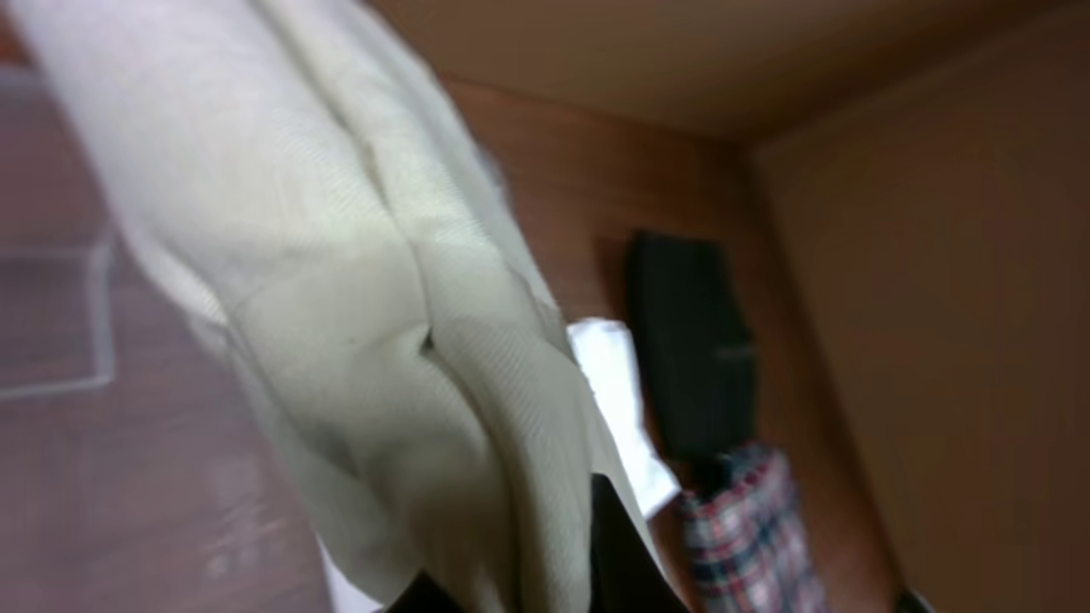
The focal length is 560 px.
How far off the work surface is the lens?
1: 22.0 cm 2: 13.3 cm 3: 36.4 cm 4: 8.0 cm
3
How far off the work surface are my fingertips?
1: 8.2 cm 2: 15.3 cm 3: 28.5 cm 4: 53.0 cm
3
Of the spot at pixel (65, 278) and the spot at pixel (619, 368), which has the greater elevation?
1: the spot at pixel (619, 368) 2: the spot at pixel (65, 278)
1
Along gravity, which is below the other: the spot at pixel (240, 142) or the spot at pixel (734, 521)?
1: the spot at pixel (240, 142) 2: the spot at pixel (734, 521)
2
